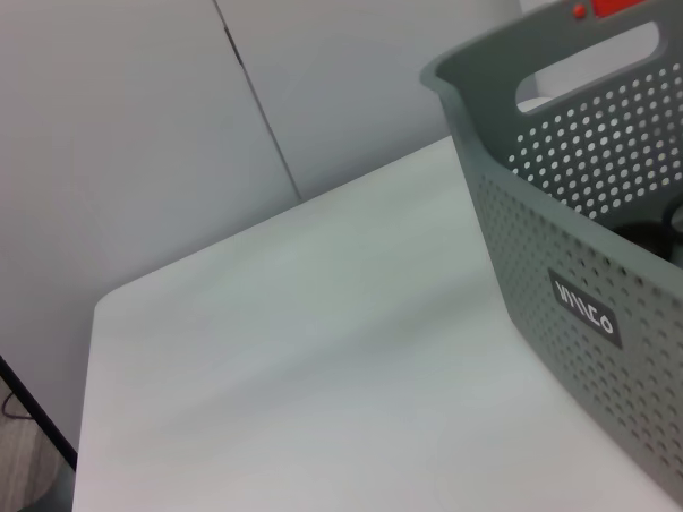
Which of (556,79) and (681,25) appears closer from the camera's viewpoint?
(681,25)

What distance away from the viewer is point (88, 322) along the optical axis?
83.1cm

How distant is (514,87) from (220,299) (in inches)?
14.33

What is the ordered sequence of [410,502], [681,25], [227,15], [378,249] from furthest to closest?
[227,15]
[378,249]
[681,25]
[410,502]

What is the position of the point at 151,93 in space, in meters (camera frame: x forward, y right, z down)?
(0.752, -0.206, -0.177)

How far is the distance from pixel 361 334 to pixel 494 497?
196 millimetres

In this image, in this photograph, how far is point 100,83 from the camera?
0.734m

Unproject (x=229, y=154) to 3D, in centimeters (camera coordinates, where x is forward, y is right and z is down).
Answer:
(80.2, -13.1, -11.8)

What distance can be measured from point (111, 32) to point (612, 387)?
23.92 inches

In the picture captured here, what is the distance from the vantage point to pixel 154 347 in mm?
655

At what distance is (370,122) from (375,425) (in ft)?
1.527

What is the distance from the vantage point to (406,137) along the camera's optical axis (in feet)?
2.798

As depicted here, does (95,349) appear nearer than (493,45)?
No

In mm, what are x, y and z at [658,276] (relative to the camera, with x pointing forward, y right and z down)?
(243, 112, 7)

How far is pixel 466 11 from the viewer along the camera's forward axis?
0.807 m

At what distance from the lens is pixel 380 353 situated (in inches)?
20.46

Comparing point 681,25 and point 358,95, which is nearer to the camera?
point 681,25

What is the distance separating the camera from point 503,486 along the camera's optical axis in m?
0.383

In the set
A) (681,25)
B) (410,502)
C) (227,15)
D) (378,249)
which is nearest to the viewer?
(410,502)

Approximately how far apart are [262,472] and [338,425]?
0.194 ft

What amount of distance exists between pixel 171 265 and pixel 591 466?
21.67 inches

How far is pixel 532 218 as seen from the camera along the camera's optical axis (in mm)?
338

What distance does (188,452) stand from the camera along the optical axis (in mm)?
507
